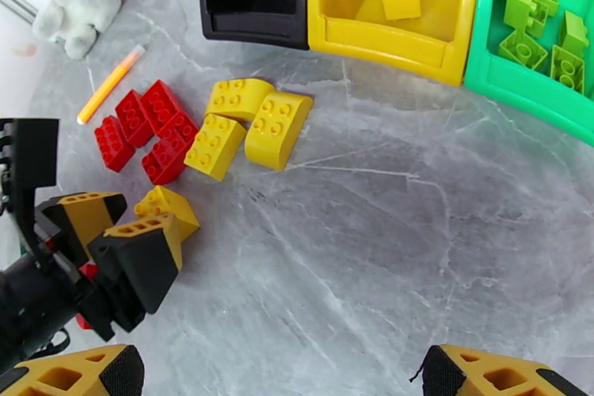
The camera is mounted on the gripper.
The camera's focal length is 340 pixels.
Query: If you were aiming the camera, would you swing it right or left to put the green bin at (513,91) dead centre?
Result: Right.
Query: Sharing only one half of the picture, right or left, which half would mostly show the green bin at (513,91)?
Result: Right.
